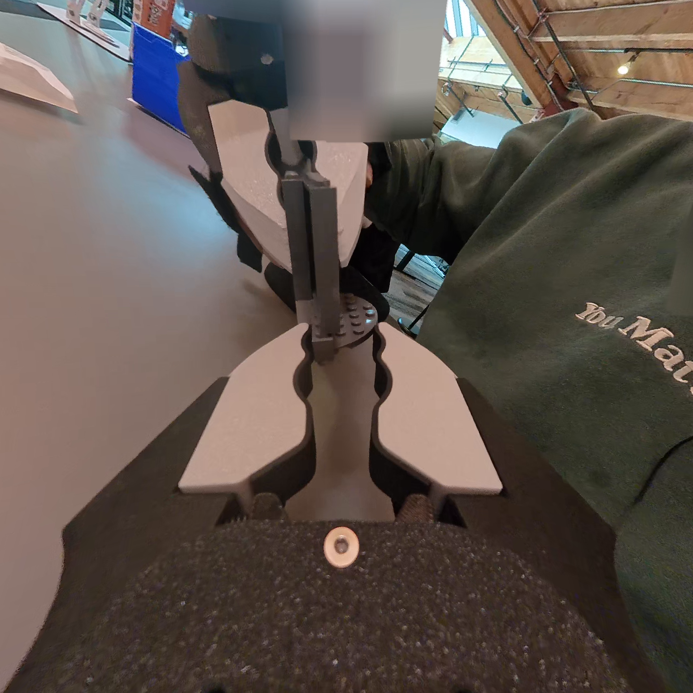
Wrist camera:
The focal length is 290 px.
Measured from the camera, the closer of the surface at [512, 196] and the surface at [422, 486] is the surface at [422, 486].
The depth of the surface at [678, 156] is 23 centimetres.
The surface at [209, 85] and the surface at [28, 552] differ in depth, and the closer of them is the surface at [28, 552].
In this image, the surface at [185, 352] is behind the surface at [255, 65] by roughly 6 centimetres.
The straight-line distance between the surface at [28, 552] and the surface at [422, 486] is 14 centimetres.
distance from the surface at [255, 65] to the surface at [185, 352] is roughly 16 centimetres
